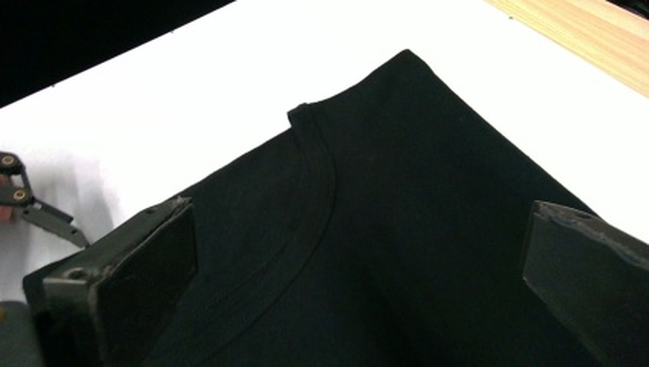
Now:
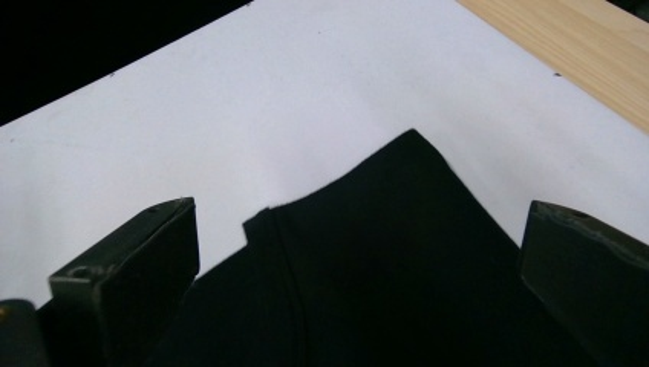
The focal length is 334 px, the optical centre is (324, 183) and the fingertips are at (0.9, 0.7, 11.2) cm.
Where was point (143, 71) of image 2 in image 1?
[179, 36]
